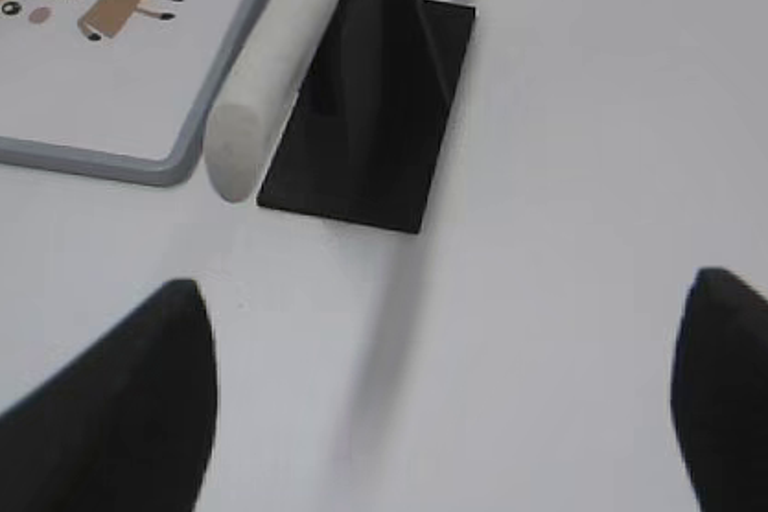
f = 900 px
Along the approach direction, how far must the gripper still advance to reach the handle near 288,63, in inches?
6.8in
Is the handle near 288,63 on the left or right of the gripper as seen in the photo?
left
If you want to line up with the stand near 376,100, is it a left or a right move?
left
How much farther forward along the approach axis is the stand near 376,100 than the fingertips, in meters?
0.298m
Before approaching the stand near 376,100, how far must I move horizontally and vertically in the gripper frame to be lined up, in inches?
left by 1.2in, then down by 3.0in
